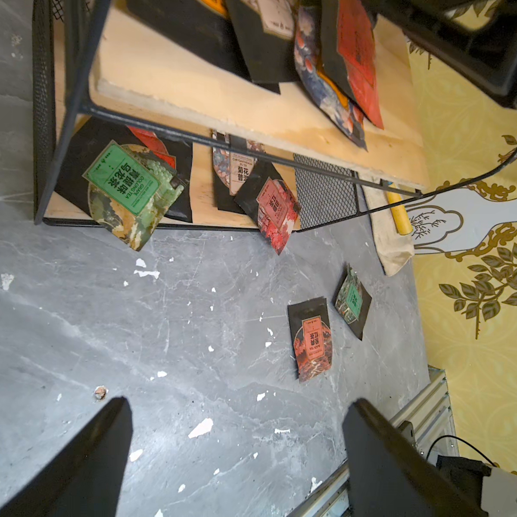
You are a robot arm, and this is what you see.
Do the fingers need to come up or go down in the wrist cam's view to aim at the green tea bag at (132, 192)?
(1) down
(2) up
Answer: 2
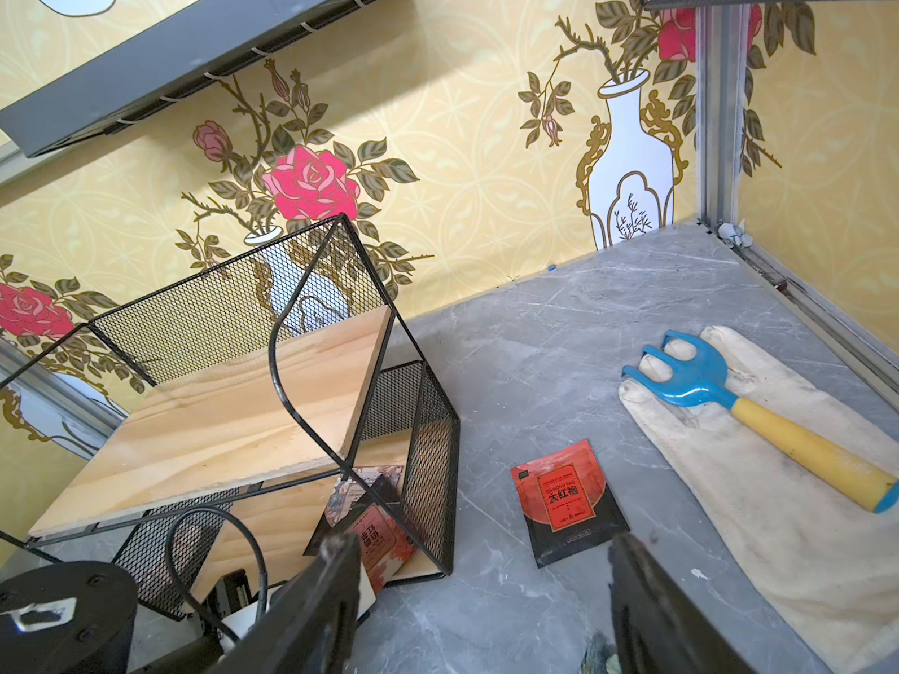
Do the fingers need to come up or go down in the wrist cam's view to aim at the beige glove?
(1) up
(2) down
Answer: 2
